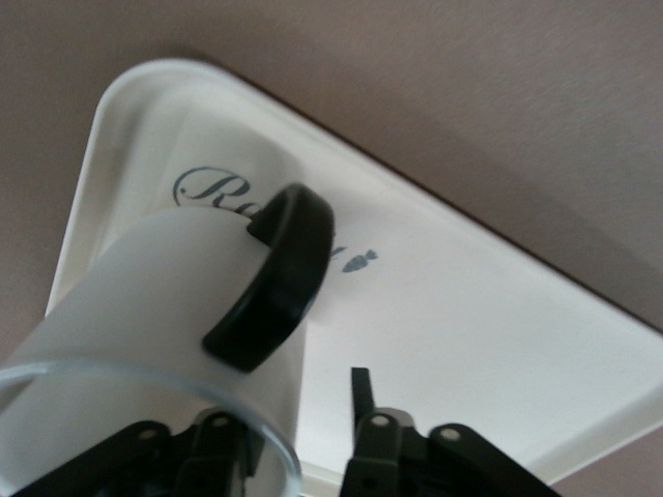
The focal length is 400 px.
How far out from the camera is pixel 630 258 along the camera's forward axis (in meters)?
0.172

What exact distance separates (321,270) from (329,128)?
0.069 metres

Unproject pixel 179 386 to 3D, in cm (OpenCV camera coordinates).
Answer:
(-3.5, 3.0, 8.9)

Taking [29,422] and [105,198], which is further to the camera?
[105,198]

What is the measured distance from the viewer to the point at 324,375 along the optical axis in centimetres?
21.5

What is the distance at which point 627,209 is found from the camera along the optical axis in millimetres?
159

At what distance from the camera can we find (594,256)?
172 mm

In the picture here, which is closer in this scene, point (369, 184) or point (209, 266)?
point (209, 266)

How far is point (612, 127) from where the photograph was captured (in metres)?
0.142

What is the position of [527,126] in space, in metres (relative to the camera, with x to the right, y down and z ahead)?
(0.069, -0.045, 0.142)

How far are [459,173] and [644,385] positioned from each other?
170 mm

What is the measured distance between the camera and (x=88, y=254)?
0.170m

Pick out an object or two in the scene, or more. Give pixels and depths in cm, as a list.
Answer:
- tray (497, 342): 20.0 cm
- cup (156, 310): 10.3 cm

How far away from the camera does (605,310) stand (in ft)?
0.604

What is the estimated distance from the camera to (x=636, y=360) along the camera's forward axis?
20.4cm

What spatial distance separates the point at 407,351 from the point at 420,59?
0.136 m

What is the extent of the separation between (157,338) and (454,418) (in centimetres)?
19.6

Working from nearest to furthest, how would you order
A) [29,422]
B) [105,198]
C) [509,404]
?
[29,422] < [105,198] < [509,404]
